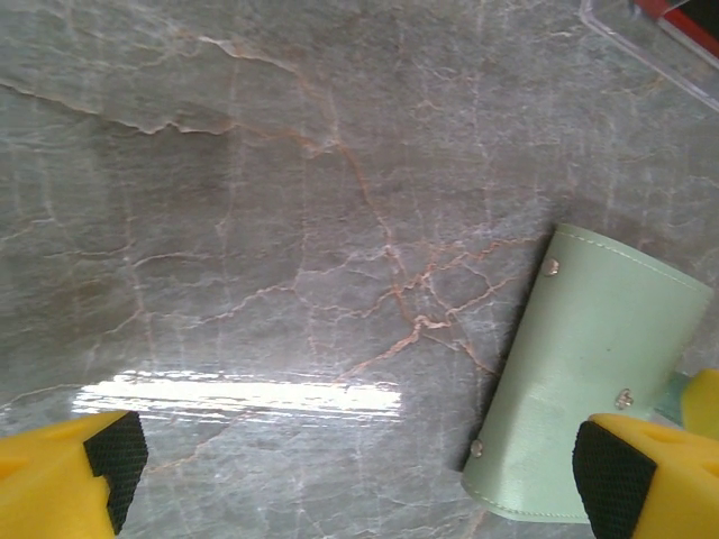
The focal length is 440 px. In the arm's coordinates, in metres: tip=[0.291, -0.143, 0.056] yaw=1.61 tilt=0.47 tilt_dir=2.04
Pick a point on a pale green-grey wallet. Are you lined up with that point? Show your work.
Pale green-grey wallet: at (610, 320)
Where the gripper would land: (297, 350)
Offset right in the image ~ 0.107 m
Offset up in the image ~ -0.002 m
Image right, in the arm's axes = (cos(yaw), sin(yaw)) = (cos(1.61), sin(1.61)) = (-0.039, 0.999)
Image up, in the arm's axes = (-sin(yaw), cos(yaw)) = (-0.999, -0.039)
Move = offset right * image right + offset up * image up = 0.107 * (-0.039, 0.999) + (-0.002) * (-0.999, -0.039) = (-0.002, 0.107) m
Goal = tip + move = (0.291, -0.143) + (-0.002, 0.107) = (0.289, -0.036) m
Distance to move = sqrt((-0.002)**2 + 0.107**2) = 0.107 m
Lined up (within 0.02 m)? 0.107 >= 0.02, so no
